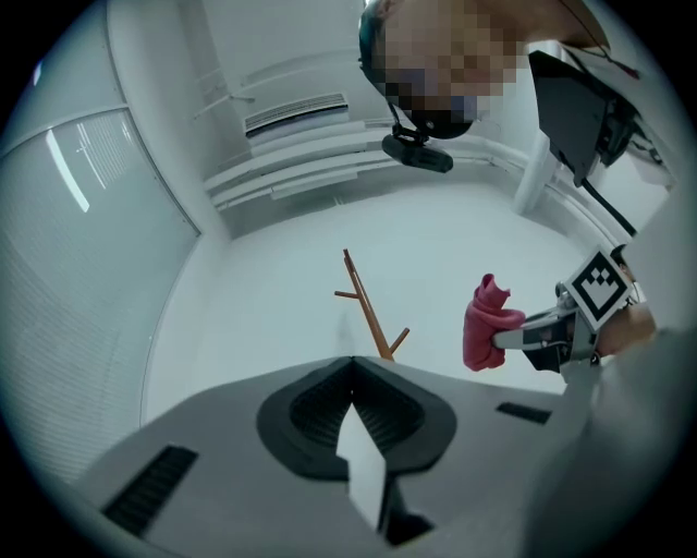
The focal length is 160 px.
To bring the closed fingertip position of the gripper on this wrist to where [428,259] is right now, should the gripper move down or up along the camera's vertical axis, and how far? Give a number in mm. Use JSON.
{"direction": "up", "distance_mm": 150}

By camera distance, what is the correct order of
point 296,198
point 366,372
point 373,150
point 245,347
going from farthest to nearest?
point 296,198
point 373,150
point 245,347
point 366,372

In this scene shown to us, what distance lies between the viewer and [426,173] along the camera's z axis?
1.538 meters

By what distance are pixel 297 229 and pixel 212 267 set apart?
2.215ft

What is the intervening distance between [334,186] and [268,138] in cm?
76.5

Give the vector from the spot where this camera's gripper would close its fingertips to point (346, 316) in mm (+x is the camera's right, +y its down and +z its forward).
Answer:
(-12, 122, 612)

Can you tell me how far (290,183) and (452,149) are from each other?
4.934 feet

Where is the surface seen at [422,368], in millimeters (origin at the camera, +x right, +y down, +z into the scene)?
(283, 350, 548)

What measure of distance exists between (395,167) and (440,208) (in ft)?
3.088

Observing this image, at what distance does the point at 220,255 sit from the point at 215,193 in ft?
1.647

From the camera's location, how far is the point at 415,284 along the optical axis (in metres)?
0.769

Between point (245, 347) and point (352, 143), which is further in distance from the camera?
point (352, 143)

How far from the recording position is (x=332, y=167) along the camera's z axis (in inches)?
44.06

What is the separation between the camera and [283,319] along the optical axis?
2.442 ft

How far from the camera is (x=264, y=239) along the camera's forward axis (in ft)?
3.812

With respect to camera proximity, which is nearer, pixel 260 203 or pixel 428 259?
pixel 428 259

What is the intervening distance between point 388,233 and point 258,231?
3.384ft

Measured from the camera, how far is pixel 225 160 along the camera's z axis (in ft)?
3.645

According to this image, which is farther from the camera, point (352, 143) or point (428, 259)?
point (352, 143)

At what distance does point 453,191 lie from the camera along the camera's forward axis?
1.290m

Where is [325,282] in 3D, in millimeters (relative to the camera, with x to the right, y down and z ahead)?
(-118, 28, 846)

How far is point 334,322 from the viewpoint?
71.3 cm

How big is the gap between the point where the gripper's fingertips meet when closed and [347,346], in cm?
58.2

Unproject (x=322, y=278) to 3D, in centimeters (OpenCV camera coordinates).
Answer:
(-13.3, 0.6, 86.4)

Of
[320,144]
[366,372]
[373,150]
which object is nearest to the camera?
[366,372]

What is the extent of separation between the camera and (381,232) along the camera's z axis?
1026mm

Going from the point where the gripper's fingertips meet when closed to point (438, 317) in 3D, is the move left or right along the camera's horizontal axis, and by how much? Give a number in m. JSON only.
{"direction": "right", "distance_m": 0.389}
